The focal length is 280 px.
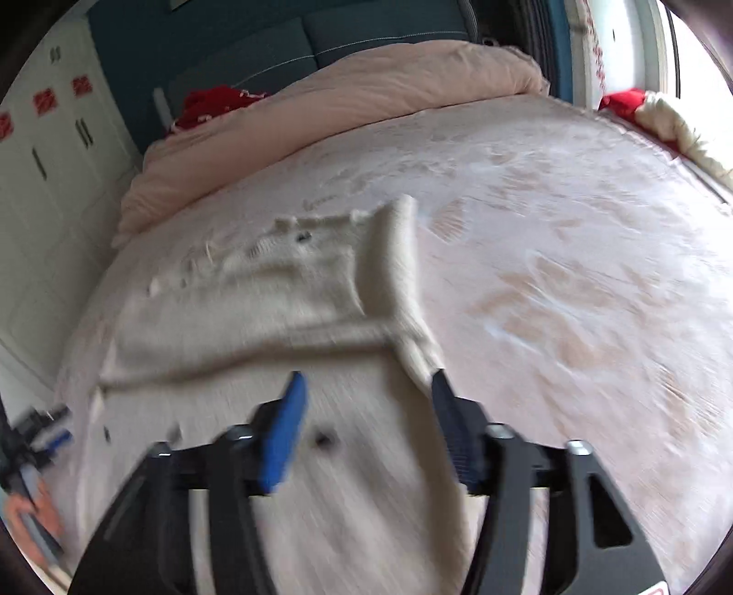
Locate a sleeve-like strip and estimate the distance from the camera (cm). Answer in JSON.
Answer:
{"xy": [394, 256], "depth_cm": 27.8}

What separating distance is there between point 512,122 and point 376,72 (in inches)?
19.28

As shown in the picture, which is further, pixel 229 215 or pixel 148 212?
pixel 148 212

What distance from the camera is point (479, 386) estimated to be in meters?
0.196

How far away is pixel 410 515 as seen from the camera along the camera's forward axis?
0.143 metres

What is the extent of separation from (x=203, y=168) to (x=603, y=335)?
3.052 feet

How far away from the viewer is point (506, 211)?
0.322 meters

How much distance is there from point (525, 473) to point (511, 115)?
898 millimetres

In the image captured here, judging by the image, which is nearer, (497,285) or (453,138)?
(497,285)

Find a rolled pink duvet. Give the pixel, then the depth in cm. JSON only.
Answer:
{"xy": [367, 92], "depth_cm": 67.3}

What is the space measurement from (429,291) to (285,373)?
0.151 metres

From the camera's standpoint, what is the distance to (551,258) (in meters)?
0.255

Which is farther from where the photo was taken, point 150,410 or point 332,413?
point 150,410

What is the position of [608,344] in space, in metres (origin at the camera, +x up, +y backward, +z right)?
(-0.030, -0.181, 0.206)

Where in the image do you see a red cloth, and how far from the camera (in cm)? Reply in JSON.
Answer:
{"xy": [206, 105], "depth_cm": 82.1}

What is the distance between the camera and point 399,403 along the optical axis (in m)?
0.197

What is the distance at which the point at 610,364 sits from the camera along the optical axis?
0.170 m

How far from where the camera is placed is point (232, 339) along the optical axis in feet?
0.932

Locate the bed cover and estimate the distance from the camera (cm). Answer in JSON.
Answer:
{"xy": [573, 252], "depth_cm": 25.3}

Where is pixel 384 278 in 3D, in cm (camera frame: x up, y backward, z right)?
(2.8, -26.8, 1.5)

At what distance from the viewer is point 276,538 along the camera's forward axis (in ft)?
0.480
